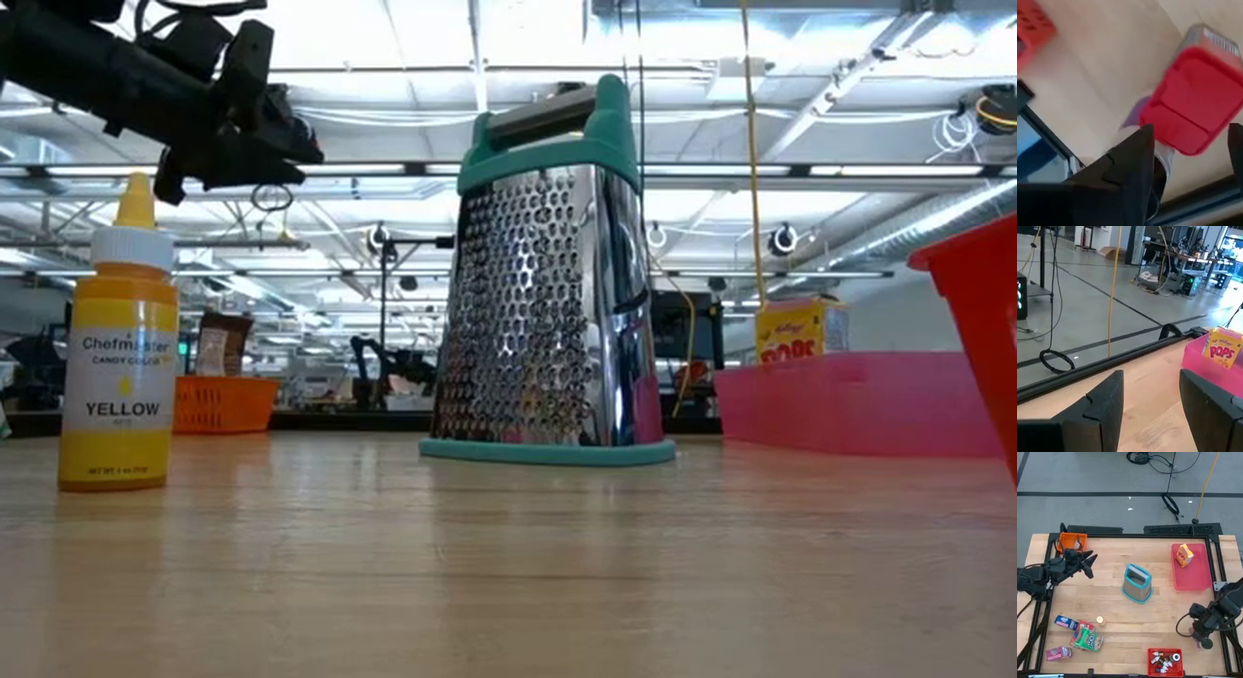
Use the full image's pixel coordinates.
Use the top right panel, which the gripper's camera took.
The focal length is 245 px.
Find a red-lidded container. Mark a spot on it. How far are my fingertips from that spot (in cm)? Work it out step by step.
Where the fingertips would meet: at (1190, 133), depth ≈ 10.9 cm
Red-lidded container: at (1200, 97), depth ≈ 14.0 cm
Forward = object depth - fingertip depth = 14.0 - 10.9 = 3.1 cm
Right of the fingertips ≈ 0.8 cm
Down from the fingertips ≈ -1.5 cm
Straight-line distance = √(forward² + right² + down²) = √(3.1² + 0.8² + (-1.5)²) = 3.5 cm
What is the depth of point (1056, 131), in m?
0.28
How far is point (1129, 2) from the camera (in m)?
0.20
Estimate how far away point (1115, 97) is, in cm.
24.6
